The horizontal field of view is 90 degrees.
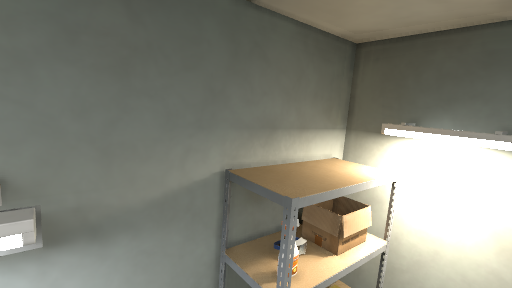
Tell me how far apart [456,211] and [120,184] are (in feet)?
5.45

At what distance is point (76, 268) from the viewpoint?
94.2 cm

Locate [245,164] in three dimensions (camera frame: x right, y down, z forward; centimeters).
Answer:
(-5.5, 10.8, 135.6)

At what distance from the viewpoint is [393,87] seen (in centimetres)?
162.0

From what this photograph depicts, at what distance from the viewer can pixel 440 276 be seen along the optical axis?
4.778ft

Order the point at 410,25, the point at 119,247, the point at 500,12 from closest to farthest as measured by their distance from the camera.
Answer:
the point at 119,247, the point at 500,12, the point at 410,25

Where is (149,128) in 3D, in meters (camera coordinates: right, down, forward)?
(-0.423, -0.062, 1.024)

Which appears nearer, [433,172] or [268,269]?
[268,269]

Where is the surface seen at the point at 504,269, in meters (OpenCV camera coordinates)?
(1.203, 0.607, 1.248)

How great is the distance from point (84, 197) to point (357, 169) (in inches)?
52.56

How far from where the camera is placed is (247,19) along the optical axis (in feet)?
4.01

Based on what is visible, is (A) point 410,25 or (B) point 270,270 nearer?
(B) point 270,270

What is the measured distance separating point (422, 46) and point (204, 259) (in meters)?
1.68

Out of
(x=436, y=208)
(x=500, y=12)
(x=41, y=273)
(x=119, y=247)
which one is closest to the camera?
(x=41, y=273)

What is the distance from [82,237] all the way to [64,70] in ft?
1.93

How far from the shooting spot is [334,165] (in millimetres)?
1563

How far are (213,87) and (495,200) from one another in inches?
57.92

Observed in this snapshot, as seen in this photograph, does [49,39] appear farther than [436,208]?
No

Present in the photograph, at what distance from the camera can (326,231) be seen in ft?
4.51

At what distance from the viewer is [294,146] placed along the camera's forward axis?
5.153 feet

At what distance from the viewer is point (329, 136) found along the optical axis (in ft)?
5.83

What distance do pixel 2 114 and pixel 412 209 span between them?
1.93m

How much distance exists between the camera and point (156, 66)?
100.3 centimetres
